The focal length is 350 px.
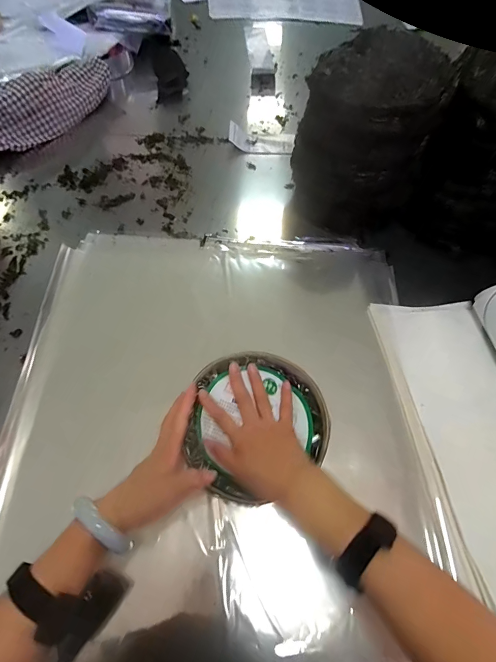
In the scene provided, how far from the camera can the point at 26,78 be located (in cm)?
75.3

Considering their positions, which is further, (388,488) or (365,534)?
(388,488)

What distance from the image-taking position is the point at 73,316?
0.52 meters

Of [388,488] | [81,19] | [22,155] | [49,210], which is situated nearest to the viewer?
[388,488]

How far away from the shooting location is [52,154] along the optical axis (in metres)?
0.82

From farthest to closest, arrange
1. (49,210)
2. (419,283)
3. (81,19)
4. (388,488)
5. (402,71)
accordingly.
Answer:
(81,19) → (49,210) → (419,283) → (402,71) → (388,488)

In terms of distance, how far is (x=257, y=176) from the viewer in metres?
0.77

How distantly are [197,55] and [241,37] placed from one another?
0.17 metres

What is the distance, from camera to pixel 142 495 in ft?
1.13

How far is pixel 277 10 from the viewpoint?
1187 millimetres

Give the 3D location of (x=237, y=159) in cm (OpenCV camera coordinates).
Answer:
(-2.3, -38.2, 78.8)

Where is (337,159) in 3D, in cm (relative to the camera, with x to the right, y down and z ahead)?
(14.5, -27.8, 57.2)

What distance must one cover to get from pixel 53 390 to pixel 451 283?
0.67m

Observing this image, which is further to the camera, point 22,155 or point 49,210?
point 22,155

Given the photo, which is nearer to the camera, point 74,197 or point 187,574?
point 187,574

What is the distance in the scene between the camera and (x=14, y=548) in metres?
0.40

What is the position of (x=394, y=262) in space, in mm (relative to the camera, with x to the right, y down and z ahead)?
(272, -128, 657)

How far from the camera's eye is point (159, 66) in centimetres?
107.4

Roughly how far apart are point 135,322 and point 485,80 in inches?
24.94

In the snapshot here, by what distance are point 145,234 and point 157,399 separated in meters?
0.33

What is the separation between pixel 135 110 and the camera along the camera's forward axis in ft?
3.31

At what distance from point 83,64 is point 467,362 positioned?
40.71 inches

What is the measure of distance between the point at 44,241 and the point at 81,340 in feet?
0.90
